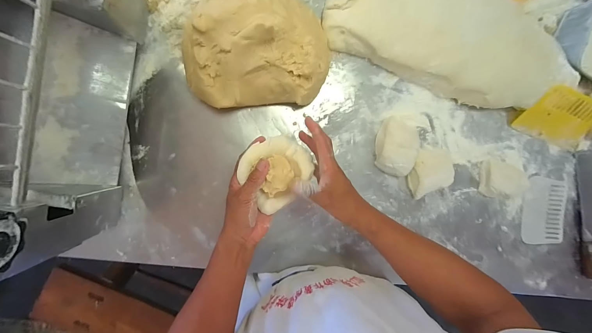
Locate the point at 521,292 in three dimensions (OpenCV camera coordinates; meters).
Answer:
(0.564, 0.313, 0.666)

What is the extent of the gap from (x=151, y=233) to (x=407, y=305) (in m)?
0.51

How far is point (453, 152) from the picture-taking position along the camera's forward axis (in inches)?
25.04

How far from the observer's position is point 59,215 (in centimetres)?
37.8

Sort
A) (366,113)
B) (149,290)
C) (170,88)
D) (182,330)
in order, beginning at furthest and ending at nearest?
(149,290) → (366,113) → (170,88) → (182,330)

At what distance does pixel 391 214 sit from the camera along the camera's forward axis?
0.62 metres

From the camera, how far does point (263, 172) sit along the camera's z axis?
1.295 feet

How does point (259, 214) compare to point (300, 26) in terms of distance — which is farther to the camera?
point (300, 26)

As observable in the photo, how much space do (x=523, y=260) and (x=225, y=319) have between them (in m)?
0.73

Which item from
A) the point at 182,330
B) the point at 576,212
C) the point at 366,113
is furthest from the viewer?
the point at 576,212

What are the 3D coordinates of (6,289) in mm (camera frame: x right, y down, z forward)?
(-1494, 632, 1379)

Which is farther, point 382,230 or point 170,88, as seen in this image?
point 170,88

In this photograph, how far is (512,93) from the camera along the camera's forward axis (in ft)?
1.93

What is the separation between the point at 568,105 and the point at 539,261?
1.259 ft

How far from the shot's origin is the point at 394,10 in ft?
1.81

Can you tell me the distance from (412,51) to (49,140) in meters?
0.69

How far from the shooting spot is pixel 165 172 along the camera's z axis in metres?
0.57

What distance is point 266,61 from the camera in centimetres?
49.4

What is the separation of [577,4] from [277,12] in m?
0.75

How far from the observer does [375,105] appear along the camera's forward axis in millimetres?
611

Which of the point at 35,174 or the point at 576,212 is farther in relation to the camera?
the point at 576,212

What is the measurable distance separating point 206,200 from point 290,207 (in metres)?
0.18

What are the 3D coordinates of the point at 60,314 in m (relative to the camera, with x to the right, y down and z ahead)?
(-0.627, 0.394, 0.710)
